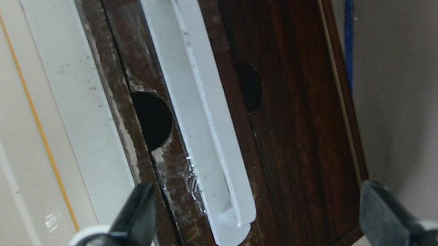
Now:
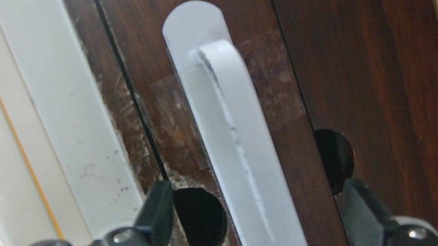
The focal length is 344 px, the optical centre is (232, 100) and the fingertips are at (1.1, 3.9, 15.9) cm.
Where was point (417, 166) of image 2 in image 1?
[304, 99]
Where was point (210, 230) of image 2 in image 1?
[159, 126]
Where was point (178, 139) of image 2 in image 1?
[138, 52]
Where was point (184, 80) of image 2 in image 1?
[145, 6]
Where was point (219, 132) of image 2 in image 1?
[170, 49]
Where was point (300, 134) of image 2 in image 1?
[226, 63]
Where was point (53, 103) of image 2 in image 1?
[39, 10]
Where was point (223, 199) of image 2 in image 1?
[170, 102]
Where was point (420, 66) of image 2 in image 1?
[305, 28]
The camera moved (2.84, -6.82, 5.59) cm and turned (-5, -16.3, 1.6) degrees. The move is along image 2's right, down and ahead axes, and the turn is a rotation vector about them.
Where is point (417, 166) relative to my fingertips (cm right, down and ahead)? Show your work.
Match in image 1: (304, 99)
Lens distortion: small
Corrected for the turn = (304, 99) rotated by (5, 16.3, -1.6) degrees = (416, 63)
Disparity in y = 63 - 166 = -103 px
Pixels from centre = 63 - 100 = -37 px
Depth = (focal length × move down - pixels from centre × move ahead) / disparity = (344 × (-6.82) - (-37) × 5.59) / (-103) = (-2346.08 - (-206.83)) / (-103) = -2139.25 / (-103) = 20.8 cm
Right of the camera = (x - centre x) × depth / focal length = (417 - 232) × 20.8 / 344 = 11.2 cm
Down from the camera = (y - centre y) × depth / focal length = (166 - 100) × 20.8 / 344 = 4.0 cm
Offset = (right, down, depth) - fingertips = (11.2, 4.0, 20.8) - (1.1, 3.9, 15.9) = (10.1, 0.1, 4.9) cm
Between the fingers? no
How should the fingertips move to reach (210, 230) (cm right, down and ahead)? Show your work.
Match in image 1: (159, 126)
Lens distortion: small
Corrected for the turn = (159, 126) rotated by (5, 16.3, -1.6) degrees = (258, 96)
Disparity in y = 96 - 230 = -134 px
Pixels from centre = 96 - 100 = -4 px
Depth = (focal length × move down - pixels from centre × move ahead) / disparity = (344 × (-6.82) - (-4) × 5.59) / (-134) = (-2346.08 - (-22.36)) / (-134) = -2323.72 / (-134) = 17.3 cm
Right of the camera = (x - centre x) × depth / focal length = (210 - 232) × 17.3 / 344 = -1.1 cm
Down from the camera = (y - centre y) × depth / focal length = (230 - 100) × 17.3 / 344 = 6.5 cm
Offset = (right, down, depth) - fingertips = (-1.1, 6.5, 17.3) - (1.1, 3.9, 15.9) = (-2.2, 2.6, 1.4) cm
Between the fingers? no
